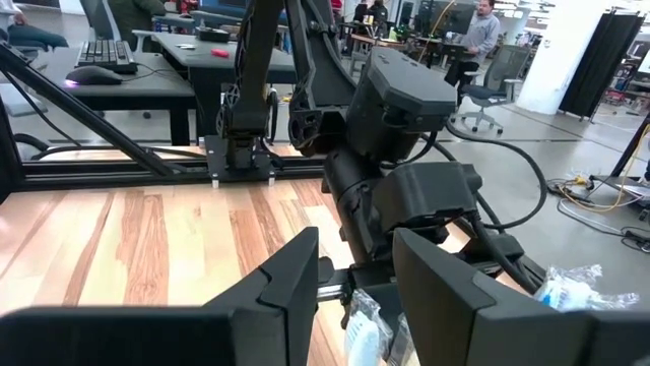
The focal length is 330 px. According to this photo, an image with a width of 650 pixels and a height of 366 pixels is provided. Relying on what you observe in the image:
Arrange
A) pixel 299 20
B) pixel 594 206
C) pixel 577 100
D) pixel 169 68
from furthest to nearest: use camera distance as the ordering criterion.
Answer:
pixel 577 100 → pixel 594 206 → pixel 169 68 → pixel 299 20

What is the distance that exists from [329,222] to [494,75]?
414.0cm

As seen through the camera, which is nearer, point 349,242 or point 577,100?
point 349,242

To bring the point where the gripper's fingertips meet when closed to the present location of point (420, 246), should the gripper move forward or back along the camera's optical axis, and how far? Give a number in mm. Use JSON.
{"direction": "back", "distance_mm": 22}

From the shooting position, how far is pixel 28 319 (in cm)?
3.5

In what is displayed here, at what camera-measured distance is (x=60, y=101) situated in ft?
1.629

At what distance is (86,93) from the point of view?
823 mm

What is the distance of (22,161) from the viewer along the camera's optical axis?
542 millimetres

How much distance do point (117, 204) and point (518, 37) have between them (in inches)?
244.13

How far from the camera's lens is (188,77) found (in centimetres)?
94.3

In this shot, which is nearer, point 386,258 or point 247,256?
point 386,258

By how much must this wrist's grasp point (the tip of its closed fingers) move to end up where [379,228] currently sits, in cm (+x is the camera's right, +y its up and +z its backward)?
(2.7, -1.2, -11.8)

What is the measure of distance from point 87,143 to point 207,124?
37.3 centimetres

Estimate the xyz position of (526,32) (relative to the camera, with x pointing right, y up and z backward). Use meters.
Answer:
(3.161, 2.391, -5.124)

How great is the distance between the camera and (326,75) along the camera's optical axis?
32.9 cm

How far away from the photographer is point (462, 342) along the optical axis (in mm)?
62

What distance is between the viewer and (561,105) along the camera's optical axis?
5.532m

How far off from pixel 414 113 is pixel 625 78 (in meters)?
7.368

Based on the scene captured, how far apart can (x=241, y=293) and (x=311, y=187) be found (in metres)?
0.620

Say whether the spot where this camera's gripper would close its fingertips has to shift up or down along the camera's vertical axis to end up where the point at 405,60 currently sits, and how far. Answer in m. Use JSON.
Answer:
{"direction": "up", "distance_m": 0.114}

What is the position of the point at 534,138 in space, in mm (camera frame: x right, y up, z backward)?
(2907, 633, -4538)

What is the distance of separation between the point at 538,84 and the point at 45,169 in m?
6.455

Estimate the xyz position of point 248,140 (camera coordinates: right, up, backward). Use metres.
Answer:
(-0.147, 0.083, -0.629)

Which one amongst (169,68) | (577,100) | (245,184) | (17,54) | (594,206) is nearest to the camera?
(17,54)

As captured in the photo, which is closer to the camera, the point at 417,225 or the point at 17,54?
the point at 417,225

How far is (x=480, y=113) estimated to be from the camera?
4.614 metres

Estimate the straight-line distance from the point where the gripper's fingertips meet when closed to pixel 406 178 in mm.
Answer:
100
